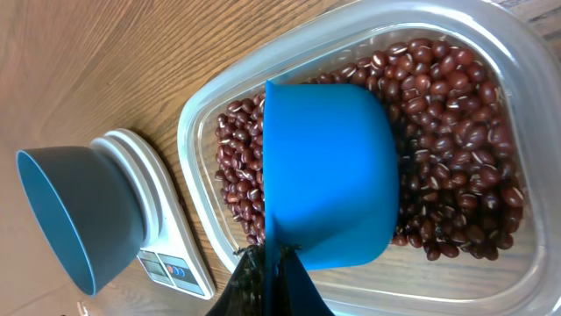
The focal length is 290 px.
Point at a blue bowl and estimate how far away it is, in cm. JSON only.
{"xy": [76, 187], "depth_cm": 25.3}
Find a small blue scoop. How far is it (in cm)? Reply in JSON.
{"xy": [331, 181], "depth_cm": 9.8}
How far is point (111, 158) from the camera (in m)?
0.301
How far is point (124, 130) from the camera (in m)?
0.324
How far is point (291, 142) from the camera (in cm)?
10.0
